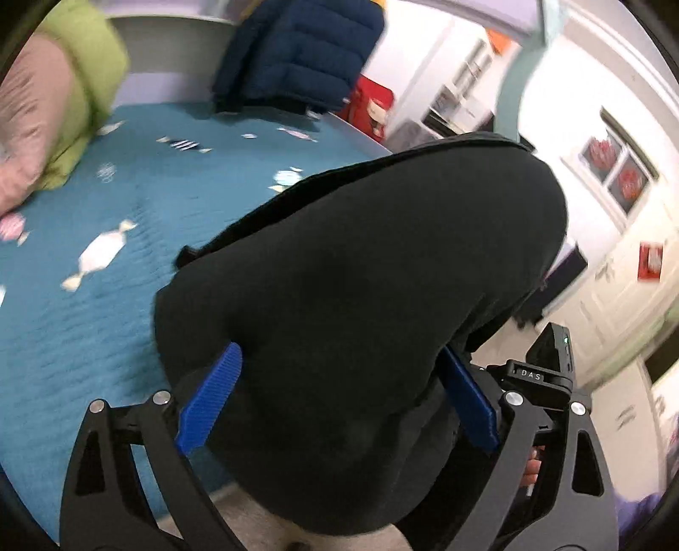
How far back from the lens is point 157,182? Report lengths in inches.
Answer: 17 in
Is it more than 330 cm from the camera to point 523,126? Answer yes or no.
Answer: no
